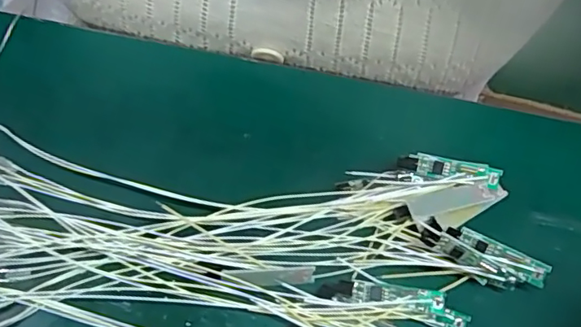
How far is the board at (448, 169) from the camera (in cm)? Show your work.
Edges: (397, 160), (500, 178)
True size ≈ 3.9 cm
Apparent size = √((500 − 397)² + (178 − 160)²) = 105 px
Focal length ≈ 540 px
Depth = focal length × true size / apparent size = 540 × 3.9 / 105 = 20.1 cm
